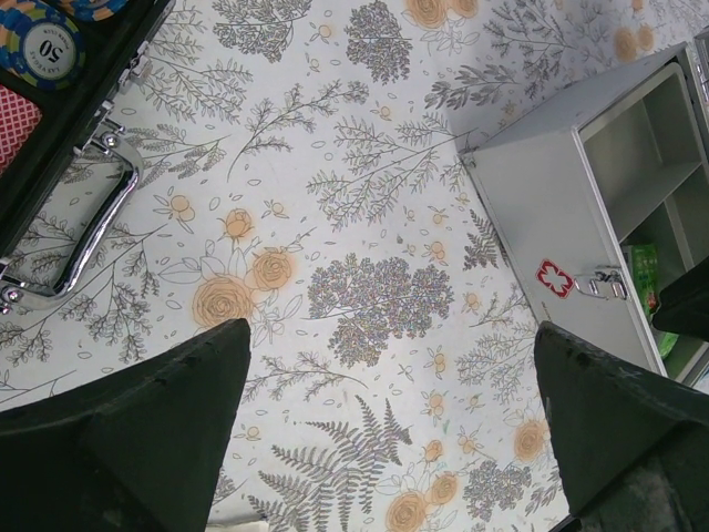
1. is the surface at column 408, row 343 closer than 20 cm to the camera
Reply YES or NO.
NO.
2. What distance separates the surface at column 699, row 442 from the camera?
~6.3 cm.
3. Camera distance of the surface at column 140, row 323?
~30.9 cm.
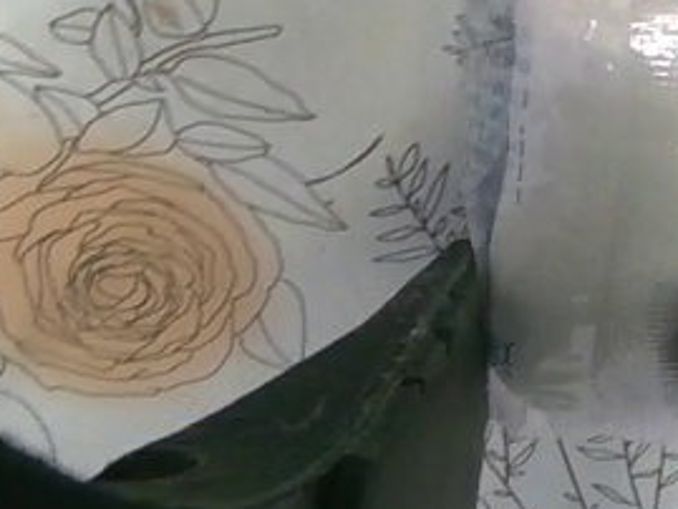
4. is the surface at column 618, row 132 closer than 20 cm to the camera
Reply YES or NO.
YES.
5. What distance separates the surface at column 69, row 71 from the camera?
~14.3 cm.
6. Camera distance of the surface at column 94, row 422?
~17.2 cm.
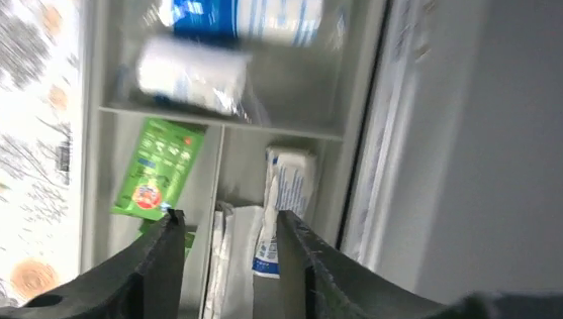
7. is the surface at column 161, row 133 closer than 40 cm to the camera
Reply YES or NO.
YES.
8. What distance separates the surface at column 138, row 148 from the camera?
~24.0 cm.
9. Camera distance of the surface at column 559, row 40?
~18.4 cm.
